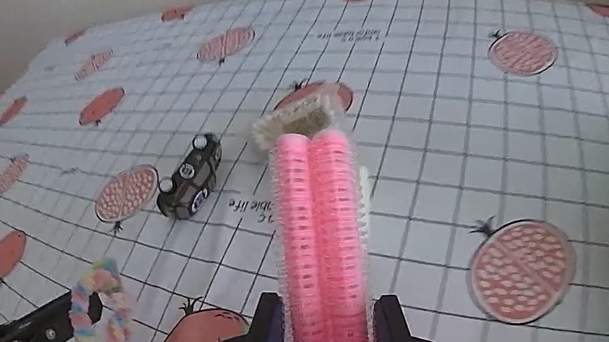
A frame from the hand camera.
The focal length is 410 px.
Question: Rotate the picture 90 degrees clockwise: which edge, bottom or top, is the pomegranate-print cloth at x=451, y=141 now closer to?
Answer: bottom

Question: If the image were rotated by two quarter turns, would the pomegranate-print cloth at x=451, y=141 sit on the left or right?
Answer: left

